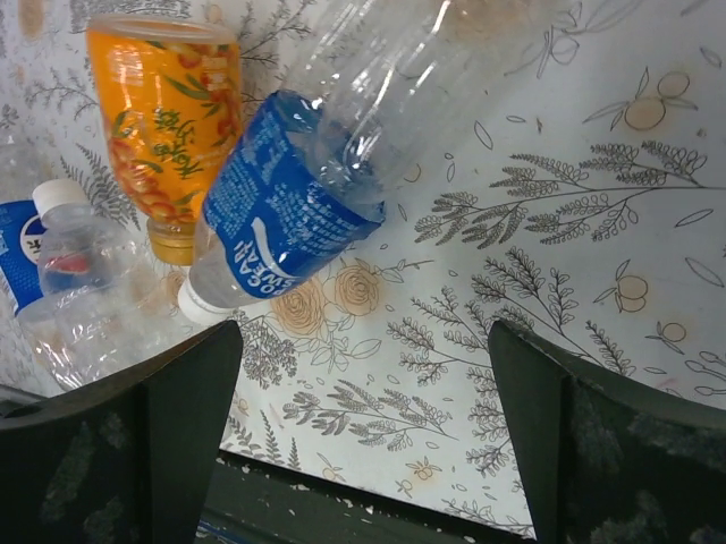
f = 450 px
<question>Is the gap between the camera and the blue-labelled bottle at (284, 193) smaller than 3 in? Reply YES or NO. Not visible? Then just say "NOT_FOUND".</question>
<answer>NO.</answer>
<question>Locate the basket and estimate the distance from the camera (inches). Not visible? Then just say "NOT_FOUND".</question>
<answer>NOT_FOUND</answer>
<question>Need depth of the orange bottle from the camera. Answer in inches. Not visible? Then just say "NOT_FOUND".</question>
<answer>7.3 in.</answer>
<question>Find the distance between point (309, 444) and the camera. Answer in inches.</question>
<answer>10.3 in.</answer>
